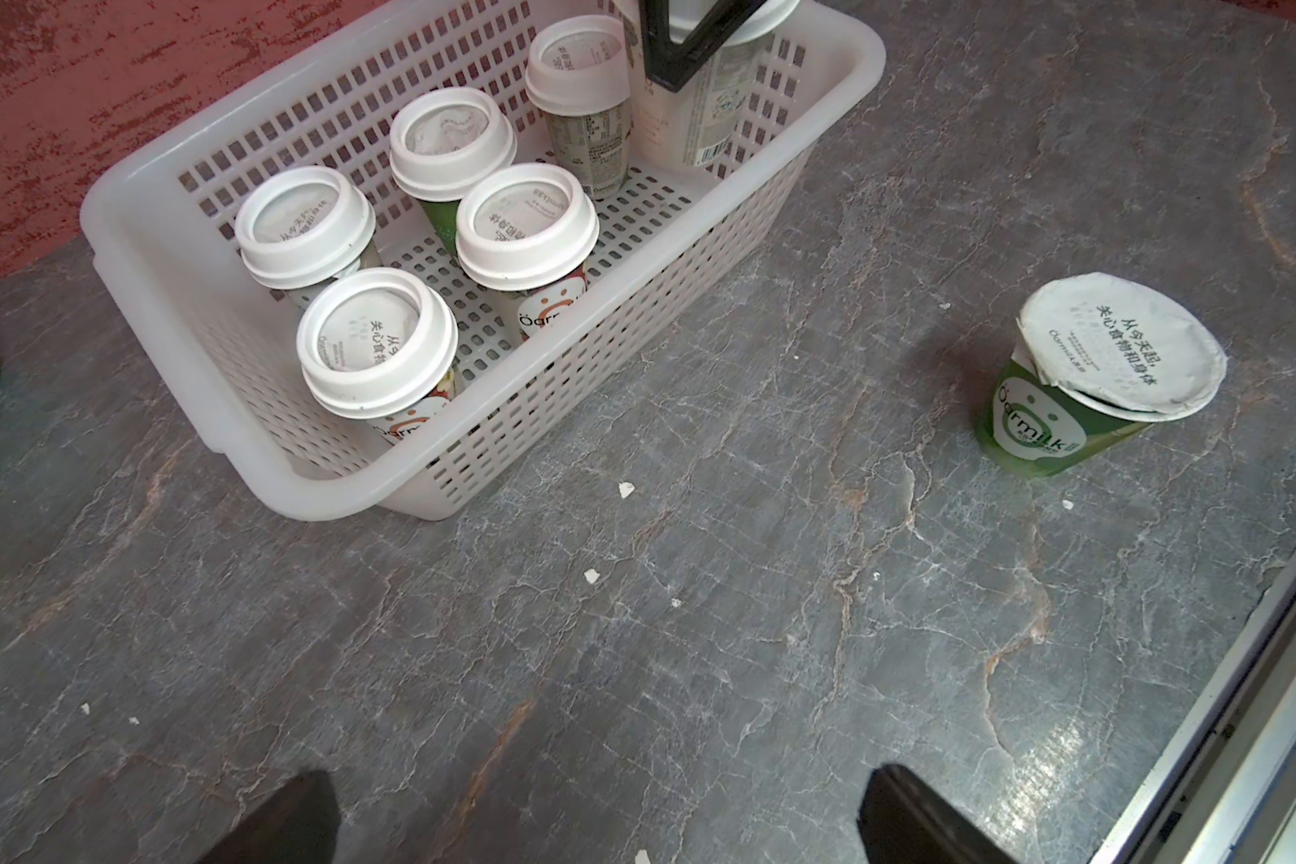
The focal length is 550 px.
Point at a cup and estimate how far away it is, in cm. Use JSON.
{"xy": [304, 221], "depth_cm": 29.3}
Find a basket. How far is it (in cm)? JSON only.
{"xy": [683, 225], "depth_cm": 22.6}
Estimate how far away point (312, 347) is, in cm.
24.8
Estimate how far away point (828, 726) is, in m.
0.236
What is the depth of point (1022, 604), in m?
0.250
